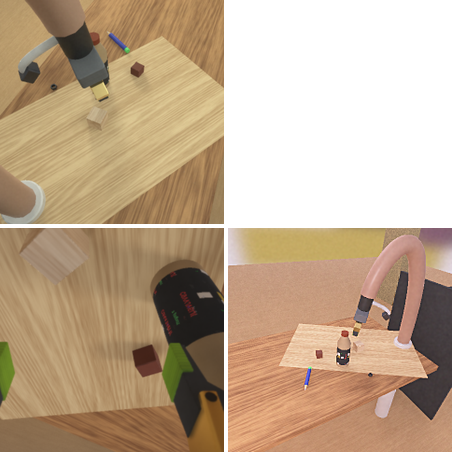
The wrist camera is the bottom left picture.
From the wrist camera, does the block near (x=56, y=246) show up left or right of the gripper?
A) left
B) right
A)
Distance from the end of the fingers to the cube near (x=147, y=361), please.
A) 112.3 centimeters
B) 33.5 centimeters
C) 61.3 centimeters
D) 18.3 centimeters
D)
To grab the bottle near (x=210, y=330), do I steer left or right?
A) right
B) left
A)
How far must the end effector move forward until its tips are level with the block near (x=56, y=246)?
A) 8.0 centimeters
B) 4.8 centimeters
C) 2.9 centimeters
A)
